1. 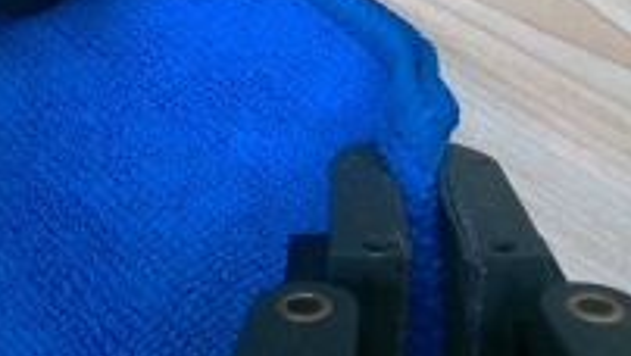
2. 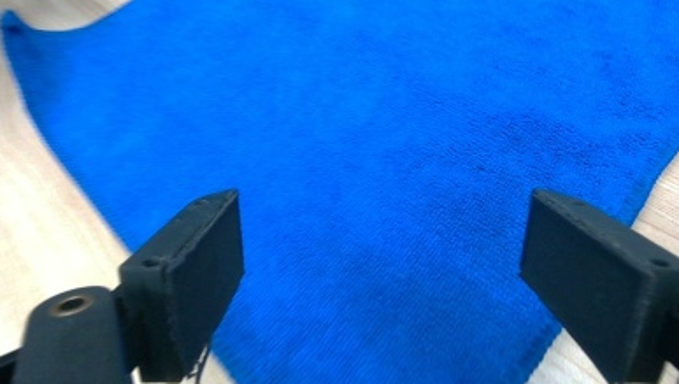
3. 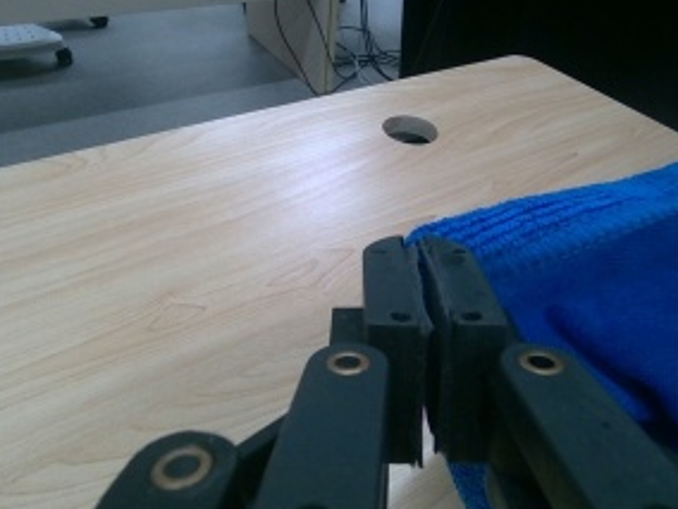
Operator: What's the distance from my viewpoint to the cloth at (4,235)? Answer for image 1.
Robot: Looks like 10cm.
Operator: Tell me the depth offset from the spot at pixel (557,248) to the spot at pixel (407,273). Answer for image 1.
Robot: Something like -4cm.
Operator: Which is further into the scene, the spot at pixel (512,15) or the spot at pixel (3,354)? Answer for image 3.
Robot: It's the spot at pixel (512,15).
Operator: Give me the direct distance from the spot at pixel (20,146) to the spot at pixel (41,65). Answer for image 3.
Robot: The distance is about 48cm.
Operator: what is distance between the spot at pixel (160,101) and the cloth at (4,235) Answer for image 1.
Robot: My estimate is 3cm.
